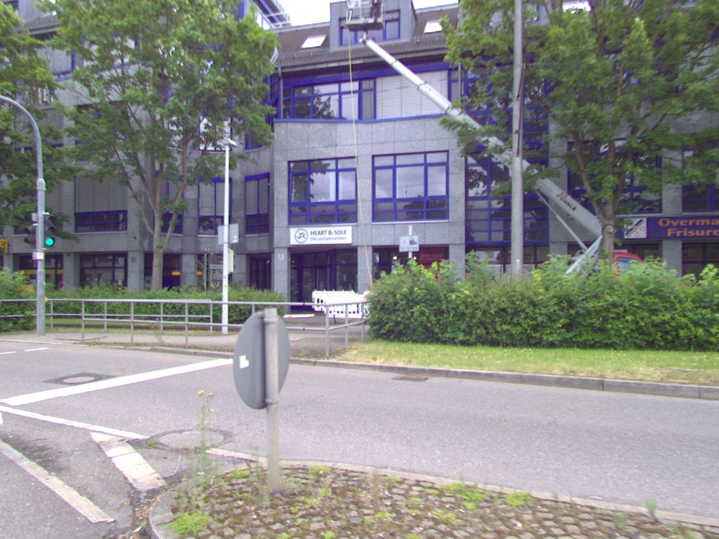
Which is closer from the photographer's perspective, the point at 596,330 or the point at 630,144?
the point at 596,330

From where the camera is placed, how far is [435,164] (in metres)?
23.0

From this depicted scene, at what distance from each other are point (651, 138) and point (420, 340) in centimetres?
1002

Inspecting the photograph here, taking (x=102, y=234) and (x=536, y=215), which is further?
(x=102, y=234)

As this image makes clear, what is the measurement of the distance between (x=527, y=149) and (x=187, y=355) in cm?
1292

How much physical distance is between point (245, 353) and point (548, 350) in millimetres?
5462

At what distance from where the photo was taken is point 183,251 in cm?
2808

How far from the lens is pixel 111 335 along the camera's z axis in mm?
14265

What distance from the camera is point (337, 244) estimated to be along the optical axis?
2360 cm

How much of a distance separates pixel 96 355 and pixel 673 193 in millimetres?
19854

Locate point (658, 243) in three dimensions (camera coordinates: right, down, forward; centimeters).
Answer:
(1189, -102, 2349)

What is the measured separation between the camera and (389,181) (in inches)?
1133

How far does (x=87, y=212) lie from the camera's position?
1042 inches

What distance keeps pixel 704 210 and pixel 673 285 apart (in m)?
11.4

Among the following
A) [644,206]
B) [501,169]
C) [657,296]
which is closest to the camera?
[657,296]

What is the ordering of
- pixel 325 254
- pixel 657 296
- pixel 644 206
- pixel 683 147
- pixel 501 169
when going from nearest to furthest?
1. pixel 657 296
2. pixel 683 147
3. pixel 644 206
4. pixel 501 169
5. pixel 325 254

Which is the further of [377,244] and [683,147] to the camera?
[377,244]

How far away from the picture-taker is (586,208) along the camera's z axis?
19845 millimetres

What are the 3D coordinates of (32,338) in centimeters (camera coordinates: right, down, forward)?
(-813, 167, 1329)

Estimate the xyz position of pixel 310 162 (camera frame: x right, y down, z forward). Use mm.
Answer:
(-2172, -4555, 24421)

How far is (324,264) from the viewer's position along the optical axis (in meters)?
28.0

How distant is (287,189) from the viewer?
24257 mm

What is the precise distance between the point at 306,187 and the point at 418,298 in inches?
515
